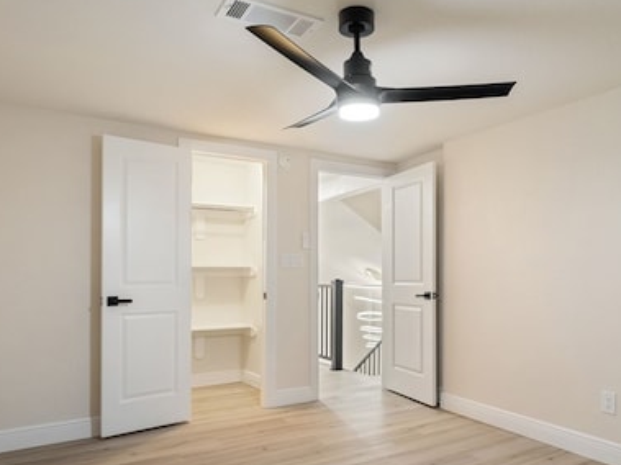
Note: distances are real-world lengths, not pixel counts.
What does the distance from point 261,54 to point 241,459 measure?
2297 mm

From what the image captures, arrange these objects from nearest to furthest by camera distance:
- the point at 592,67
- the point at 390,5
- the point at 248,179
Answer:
the point at 390,5
the point at 592,67
the point at 248,179

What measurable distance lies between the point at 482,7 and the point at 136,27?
4.89 feet

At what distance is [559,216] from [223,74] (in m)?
2.24

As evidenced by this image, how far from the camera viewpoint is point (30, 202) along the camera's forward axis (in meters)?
3.44

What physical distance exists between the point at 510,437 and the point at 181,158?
10.2 ft

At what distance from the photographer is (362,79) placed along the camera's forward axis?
6.91ft

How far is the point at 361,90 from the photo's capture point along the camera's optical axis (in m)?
2.10

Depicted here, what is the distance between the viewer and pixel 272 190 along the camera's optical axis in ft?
13.9

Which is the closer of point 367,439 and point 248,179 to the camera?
point 367,439

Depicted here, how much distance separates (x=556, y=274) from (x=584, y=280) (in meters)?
0.20

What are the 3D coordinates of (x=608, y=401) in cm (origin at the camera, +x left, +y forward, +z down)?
(-177, 274, 101)

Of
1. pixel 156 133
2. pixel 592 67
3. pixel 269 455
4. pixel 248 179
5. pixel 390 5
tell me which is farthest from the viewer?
pixel 248 179

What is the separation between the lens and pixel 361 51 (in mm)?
2379

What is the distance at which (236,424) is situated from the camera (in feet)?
12.0

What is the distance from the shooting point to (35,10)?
7.29 ft

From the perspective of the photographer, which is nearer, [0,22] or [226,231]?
[0,22]

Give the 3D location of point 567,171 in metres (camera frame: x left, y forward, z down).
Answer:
(-1.66, 3.08, -0.39)

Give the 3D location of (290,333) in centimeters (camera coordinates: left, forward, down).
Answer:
(16, 424, 87)

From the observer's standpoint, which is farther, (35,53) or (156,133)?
(156,133)

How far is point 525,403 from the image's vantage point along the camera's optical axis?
10.7 feet

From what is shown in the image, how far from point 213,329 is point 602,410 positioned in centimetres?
337

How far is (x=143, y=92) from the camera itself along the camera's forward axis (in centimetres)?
314
